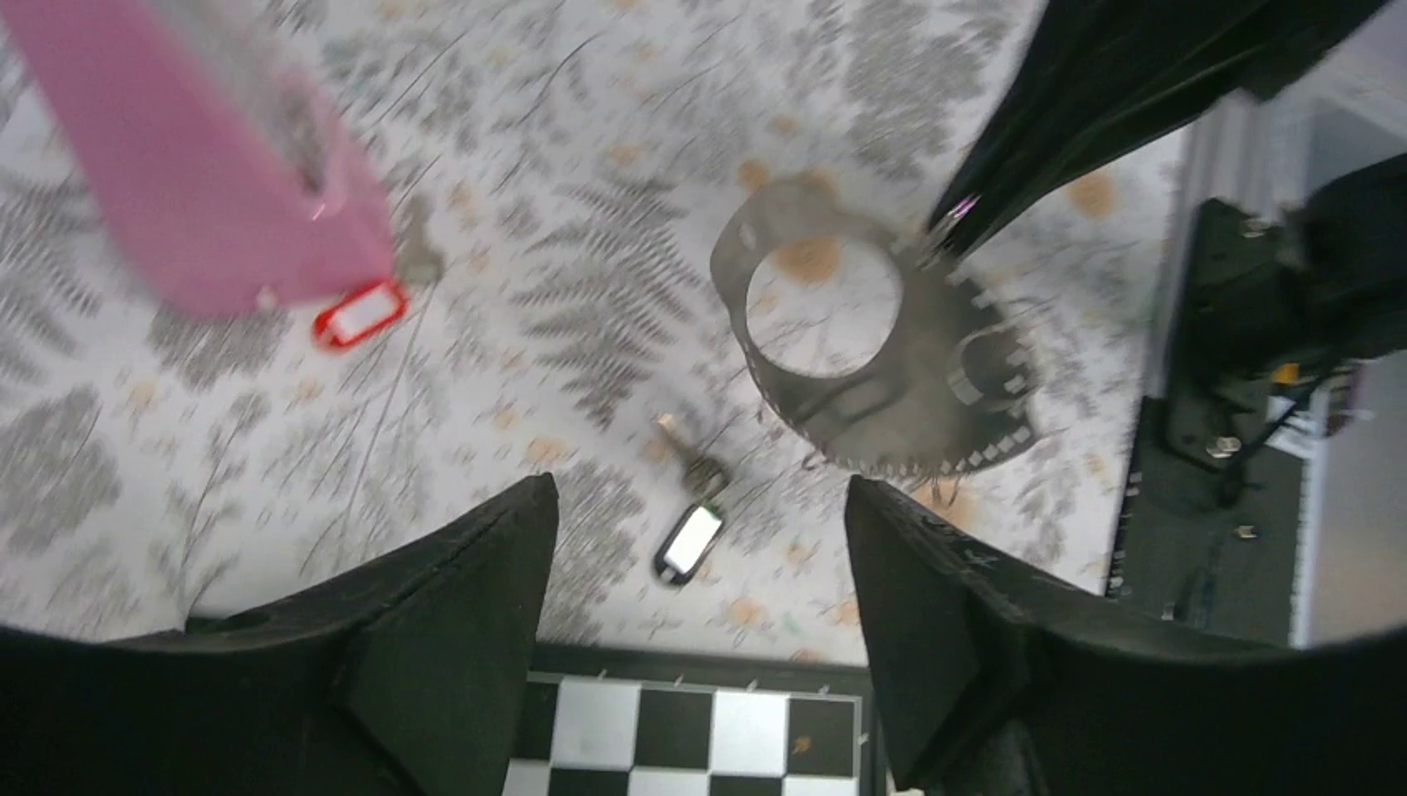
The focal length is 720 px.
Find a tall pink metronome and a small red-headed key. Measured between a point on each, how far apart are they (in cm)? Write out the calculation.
Tall pink metronome: at (183, 150), depth ≈ 26.1 cm
Small red-headed key: at (360, 314), depth ≈ 36.3 cm
Difference in the image plane ≈ 5.0 cm
Depth difference = 36.3 − 26.1 = 10.2 cm
Straight-line distance = √(difference in the image plane² + depth difference²) = √(5.0² + 10.2²) = 11.4 cm
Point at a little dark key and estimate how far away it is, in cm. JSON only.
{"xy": [689, 534], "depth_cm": 36.8}
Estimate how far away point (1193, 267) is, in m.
0.48
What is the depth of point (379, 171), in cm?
39.1
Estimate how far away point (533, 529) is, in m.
0.13
